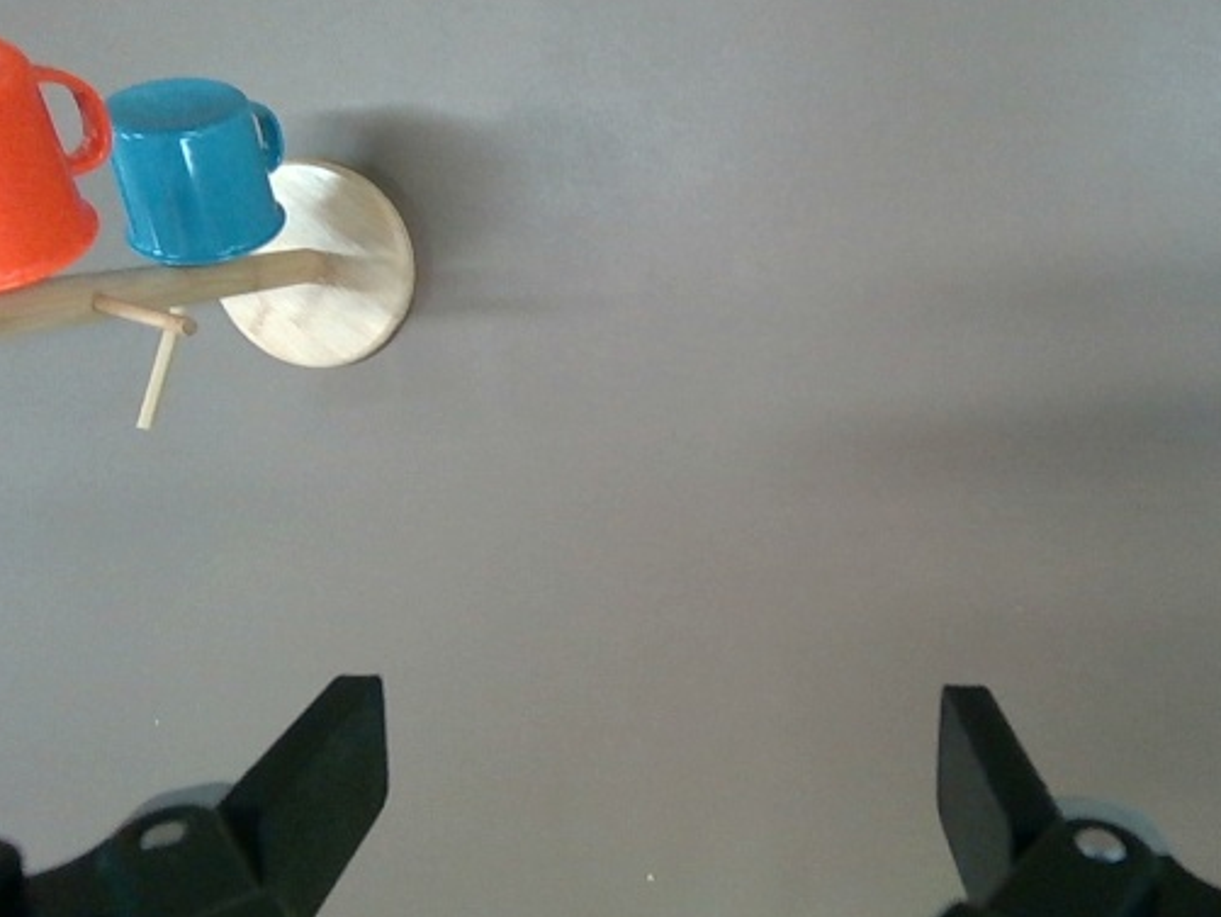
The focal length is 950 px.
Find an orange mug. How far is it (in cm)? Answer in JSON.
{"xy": [1, 154], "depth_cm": 32.3}
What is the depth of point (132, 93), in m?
0.451
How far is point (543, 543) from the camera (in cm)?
63.1
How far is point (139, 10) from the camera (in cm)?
58.3
